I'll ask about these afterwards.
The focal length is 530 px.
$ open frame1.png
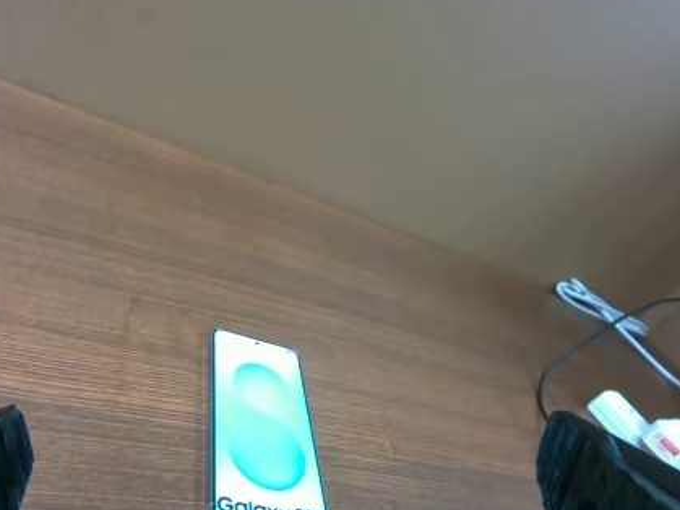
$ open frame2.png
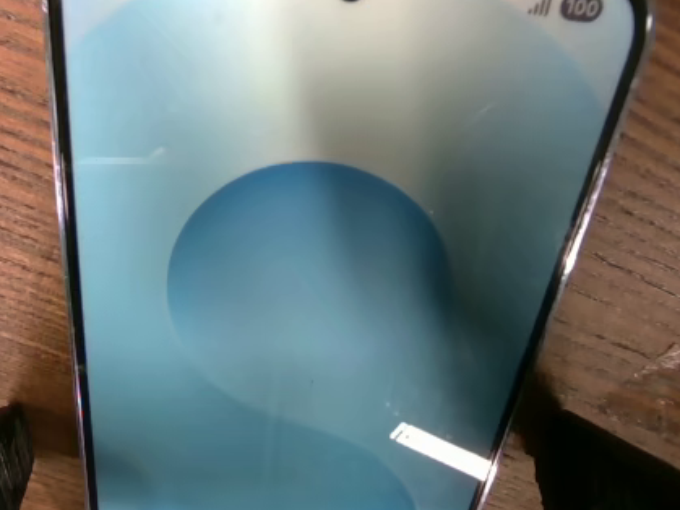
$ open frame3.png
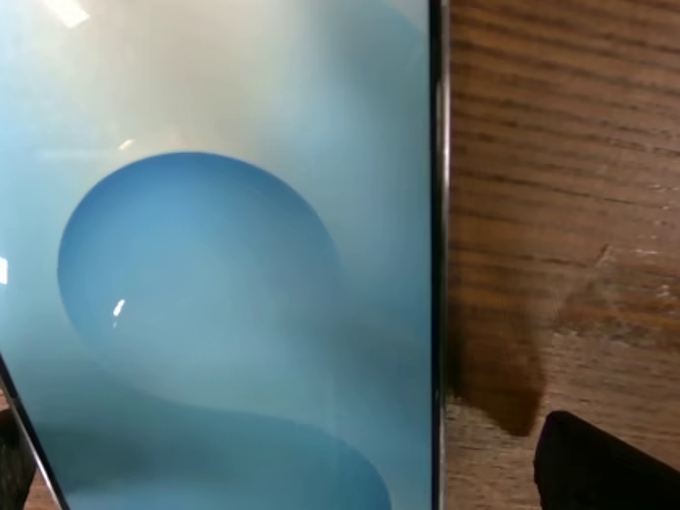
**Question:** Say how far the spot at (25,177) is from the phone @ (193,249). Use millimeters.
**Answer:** 24mm

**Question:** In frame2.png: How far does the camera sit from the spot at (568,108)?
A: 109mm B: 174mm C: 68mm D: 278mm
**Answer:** C

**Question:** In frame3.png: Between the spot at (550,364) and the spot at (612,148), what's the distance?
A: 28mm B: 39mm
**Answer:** B

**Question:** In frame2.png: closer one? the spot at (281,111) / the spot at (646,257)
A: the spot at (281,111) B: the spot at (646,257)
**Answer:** A

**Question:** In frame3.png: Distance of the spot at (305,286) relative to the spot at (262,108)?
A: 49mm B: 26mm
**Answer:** B

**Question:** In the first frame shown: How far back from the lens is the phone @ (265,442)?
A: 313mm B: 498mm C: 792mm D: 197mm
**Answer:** A

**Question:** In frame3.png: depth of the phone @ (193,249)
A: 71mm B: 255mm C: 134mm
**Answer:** A

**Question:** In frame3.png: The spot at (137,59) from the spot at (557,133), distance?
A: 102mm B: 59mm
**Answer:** B

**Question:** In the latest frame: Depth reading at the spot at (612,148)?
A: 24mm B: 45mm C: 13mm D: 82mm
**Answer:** D

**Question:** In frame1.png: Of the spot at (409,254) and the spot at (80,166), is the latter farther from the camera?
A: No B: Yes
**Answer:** A

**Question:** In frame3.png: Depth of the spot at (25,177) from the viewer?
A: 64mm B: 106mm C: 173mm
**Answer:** A

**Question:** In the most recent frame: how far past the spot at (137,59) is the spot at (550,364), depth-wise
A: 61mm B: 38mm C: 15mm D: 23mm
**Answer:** B

